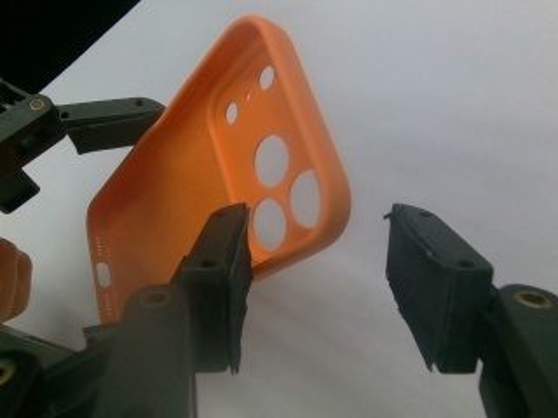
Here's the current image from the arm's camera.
The spot at pixel (285,100) and the spot at pixel (394,70): which one is nearer to the camera? the spot at pixel (285,100)
how about the spot at pixel (224,124), is it farther than 56 millimetres from the camera yes
What is the true 3D distance from the spot at pixel (382,229) to the spot at pixel (285,100)? Say it as you would aloud. one hundred sixteen millimetres
Depth of the spot at pixel (183,202) from the viewer? Say it as you would aloud. one hundred fifty-six millimetres
